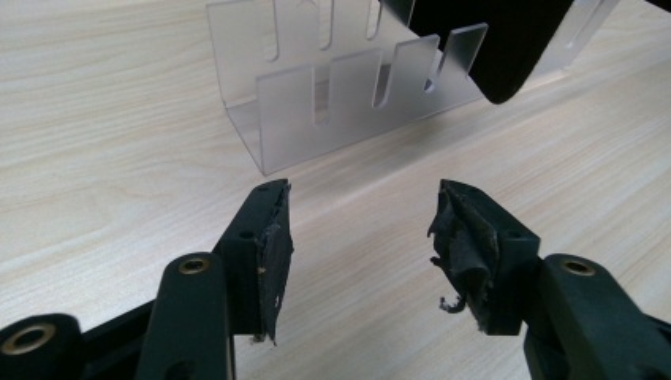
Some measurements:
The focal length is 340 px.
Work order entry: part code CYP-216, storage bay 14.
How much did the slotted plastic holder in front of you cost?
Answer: I can't tell its price from the photo.
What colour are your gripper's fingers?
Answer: black
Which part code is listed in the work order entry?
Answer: CYP-216
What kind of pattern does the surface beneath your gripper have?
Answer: wood grain
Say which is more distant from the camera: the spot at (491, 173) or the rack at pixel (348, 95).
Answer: The spot at (491, 173)
